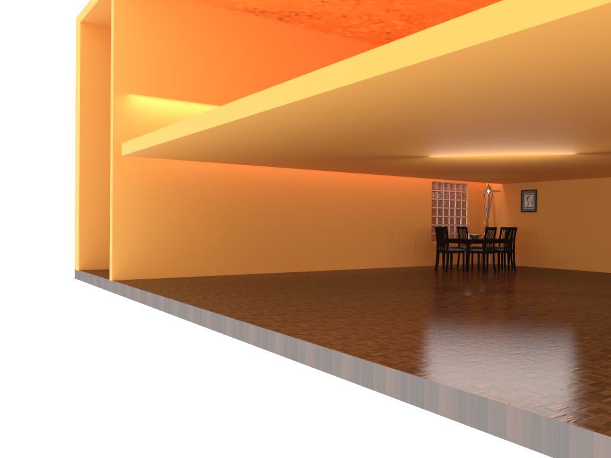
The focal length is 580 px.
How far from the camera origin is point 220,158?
312 inches

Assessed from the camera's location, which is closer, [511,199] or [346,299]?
[346,299]

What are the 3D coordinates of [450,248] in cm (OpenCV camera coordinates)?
(258, 35, 1024)

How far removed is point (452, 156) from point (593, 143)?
1.77m

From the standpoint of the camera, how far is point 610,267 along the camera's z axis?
10261mm

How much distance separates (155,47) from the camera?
332 inches

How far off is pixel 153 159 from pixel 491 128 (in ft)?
16.6

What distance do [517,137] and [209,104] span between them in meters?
4.92

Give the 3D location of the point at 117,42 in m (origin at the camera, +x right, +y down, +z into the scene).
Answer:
(-2.64, -2.62, 8.14)

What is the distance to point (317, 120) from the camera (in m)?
4.94

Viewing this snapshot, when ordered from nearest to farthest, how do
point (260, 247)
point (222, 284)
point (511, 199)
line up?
point (222, 284) → point (260, 247) → point (511, 199)

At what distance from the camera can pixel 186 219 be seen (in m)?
8.75

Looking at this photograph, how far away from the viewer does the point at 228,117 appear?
200 inches

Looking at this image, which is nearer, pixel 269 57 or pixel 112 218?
pixel 112 218

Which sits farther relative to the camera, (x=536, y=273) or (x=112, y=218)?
(x=536, y=273)

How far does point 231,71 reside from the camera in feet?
29.9

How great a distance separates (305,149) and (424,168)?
9.32ft

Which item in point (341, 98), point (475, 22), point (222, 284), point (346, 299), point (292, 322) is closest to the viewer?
point (475, 22)

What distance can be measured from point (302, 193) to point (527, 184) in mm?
4926

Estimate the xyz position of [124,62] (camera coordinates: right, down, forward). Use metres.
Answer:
(-2.56, -2.36, 8.21)

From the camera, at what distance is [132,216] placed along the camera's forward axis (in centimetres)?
830

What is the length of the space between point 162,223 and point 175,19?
3.04m

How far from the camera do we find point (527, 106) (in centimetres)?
426
